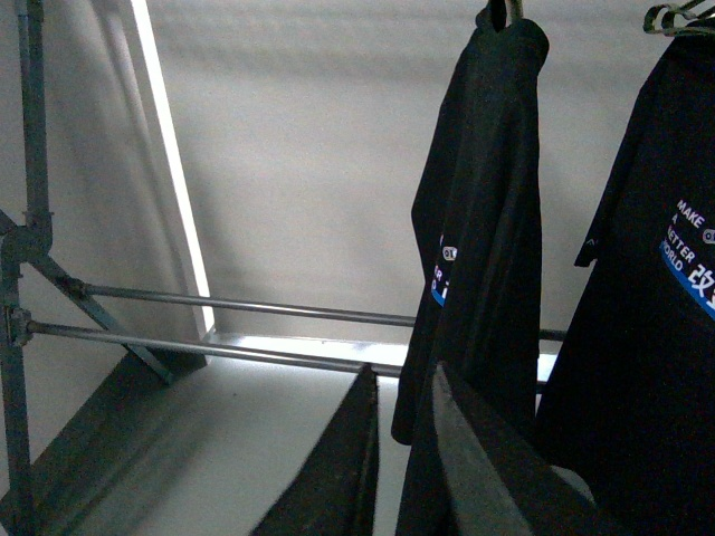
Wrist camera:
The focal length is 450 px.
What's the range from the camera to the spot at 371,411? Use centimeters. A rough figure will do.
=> Looks like 8 centimeters.
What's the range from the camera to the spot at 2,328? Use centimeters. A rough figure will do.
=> Looks like 103 centimeters.
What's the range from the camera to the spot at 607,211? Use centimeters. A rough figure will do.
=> Looks like 63 centimeters.
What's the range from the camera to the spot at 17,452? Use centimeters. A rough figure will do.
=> Looks like 115 centimeters.
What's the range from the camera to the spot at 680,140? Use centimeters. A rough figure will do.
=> Looks like 51 centimeters.
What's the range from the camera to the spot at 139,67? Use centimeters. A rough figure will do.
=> Looks like 127 centimeters.
